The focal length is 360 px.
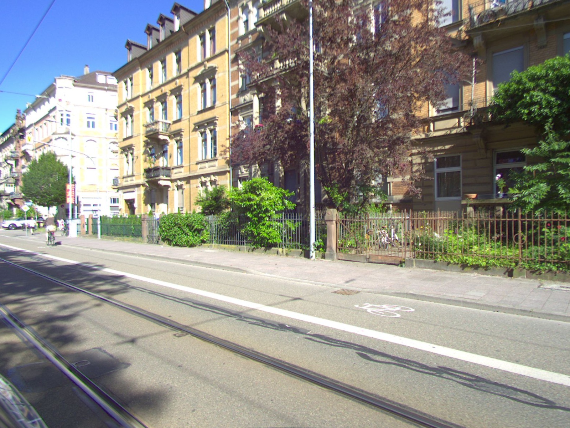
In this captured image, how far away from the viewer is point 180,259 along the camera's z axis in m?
12.3

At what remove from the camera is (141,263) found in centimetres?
1165

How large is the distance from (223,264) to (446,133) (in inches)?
402

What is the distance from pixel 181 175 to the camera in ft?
92.5

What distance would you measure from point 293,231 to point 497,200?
7092 millimetres

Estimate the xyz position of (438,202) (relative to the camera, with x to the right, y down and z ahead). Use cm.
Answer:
(640, -46, 1482)

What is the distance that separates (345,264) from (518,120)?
799cm

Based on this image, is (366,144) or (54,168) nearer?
(366,144)

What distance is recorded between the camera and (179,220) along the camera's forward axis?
16.7 meters

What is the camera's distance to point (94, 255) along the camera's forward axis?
14.5 metres

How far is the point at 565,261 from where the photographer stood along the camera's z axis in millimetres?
7239

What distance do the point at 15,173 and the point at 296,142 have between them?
72.1 m

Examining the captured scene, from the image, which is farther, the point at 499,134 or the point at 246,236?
the point at 246,236

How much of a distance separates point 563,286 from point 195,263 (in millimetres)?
9587

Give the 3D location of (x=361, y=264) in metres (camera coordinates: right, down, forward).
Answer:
(2.16, 1.37, 10.05)

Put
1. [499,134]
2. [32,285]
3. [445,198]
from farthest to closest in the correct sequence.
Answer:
[445,198]
[499,134]
[32,285]

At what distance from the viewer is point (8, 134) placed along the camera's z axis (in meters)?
73.5

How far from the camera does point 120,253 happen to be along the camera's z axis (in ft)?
51.0

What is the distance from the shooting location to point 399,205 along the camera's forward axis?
1588 centimetres

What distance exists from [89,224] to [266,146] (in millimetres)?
17222

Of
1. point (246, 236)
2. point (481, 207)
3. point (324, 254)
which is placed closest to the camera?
point (324, 254)

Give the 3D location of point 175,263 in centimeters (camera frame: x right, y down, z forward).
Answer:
(-366, 160, 1188)

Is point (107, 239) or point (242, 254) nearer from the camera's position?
point (242, 254)
